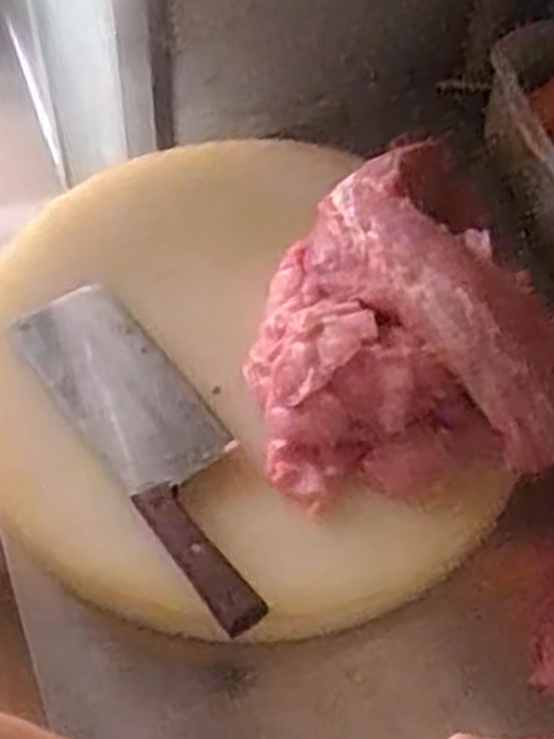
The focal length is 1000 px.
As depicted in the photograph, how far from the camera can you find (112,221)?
2.684ft

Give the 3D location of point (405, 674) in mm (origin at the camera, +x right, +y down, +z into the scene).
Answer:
(83, 197, 645)

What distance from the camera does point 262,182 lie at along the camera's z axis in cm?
83.8

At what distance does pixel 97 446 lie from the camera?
677 mm

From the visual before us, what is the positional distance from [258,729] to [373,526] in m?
0.152

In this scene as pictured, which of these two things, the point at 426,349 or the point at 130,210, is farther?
the point at 130,210

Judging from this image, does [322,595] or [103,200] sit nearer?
[322,595]

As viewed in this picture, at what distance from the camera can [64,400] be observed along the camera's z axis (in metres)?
0.694

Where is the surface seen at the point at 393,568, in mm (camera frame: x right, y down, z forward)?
(73, 126, 636)

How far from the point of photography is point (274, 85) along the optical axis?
980 mm

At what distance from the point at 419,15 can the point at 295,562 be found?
53.4 centimetres

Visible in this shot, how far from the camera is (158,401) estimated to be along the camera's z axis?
698 mm

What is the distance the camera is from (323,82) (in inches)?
38.33

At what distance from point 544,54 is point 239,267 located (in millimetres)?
288

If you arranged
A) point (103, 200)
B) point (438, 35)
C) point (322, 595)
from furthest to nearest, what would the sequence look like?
point (438, 35)
point (103, 200)
point (322, 595)

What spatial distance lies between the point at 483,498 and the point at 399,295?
0.144 meters

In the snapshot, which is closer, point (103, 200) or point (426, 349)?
point (426, 349)

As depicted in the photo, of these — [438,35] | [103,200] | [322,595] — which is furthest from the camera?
[438,35]

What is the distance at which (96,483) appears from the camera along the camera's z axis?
25.59 inches

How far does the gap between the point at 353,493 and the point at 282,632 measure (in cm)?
10.1

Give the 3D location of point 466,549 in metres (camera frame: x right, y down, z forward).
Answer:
(0.122, 0.118, 0.663)

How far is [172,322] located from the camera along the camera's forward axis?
855 millimetres

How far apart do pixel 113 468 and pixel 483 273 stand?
10.71 inches
